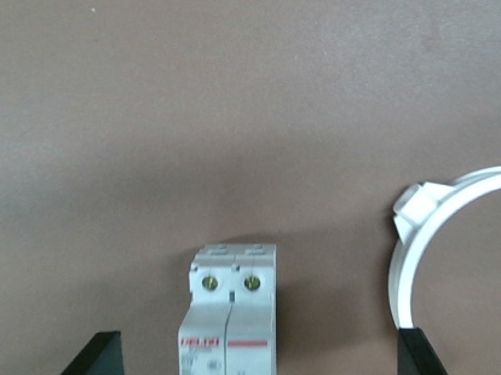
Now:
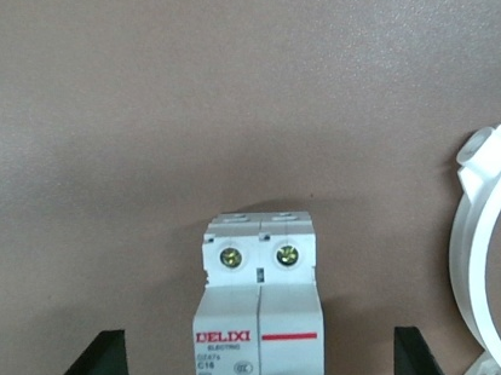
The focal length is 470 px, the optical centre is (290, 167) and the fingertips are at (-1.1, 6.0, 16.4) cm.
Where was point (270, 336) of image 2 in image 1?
[234, 343]
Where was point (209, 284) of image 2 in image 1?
[193, 302]
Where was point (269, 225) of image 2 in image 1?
[241, 258]
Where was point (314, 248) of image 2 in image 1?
[273, 277]
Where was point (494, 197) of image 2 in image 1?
[418, 240]
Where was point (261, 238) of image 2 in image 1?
[234, 269]
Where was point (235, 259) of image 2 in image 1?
[213, 284]
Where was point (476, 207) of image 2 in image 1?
[405, 247]
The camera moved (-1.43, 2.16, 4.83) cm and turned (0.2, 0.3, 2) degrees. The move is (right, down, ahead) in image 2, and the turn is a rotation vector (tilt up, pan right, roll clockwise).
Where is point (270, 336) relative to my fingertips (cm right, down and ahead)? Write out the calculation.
Match in image 1: (234, 343)
Lens distortion: small
Without the rotation = (234, 343) rotated by (-0.2, -0.3, -2) degrees = (238, 347)
Parallax in x = 238 - 270 = -32 px
Pixels from centre = 238 - 290 = -52 px
Depth = (focal length · move right - pixels from centre · move ahead) / parallax = (470 · (-1.43) - (-52) · 4.83) / (-32) = (-672.1 - (-251.16)) / (-32) = -420.94 / (-32) = 13.2 cm
Right of the camera = (x - centre x) · depth / focal length = (270 - 290) · 13.2 / 470 = -0.6 cm
Down from the camera = (y - centre y) · depth / focal length = (336 - 167) · 13.2 / 470 = 4.7 cm
Offset = (right, down, depth) - fingertips = (-0.6, 4.7, 13.2) - (-1.1, 6.0, 16.4) = (0.5, -1.3, -3.2) cm
Is that point where the fingertips would close? maybe
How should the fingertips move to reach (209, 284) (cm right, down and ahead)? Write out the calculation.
Match in image 1: (193, 302)
Lens distortion: small
Without the rotation = (193, 302) rotated by (-0.2, -0.3, -2) degrees = (195, 307)
Parallax in y = 307 - 284 = 23 px
Pixels from centre = 307 - 167 = 140 px
Depth = (focal length · move down - pixels from centre · move ahead) / parallax = (470 · 2.16 - 140 · 4.83) / 23 = (1015.2 - 676.2) / 23 = 339 / 23 = 14.7 cm
Right of the camera = (x - centre x) · depth / focal length = (209 - 290) · 14.7 / 470 = -2.5 cm
Down from the camera = (y - centre y) · depth / focal length = (284 - 167) · 14.7 / 470 = 3.7 cm
Offset = (right, down, depth) - fingertips = (-2.5, 3.7, 14.7) - (-1.1, 6.0, 16.4) = (-1.4, -2.3, -1.7) cm
Is that point where the fingertips would close? no
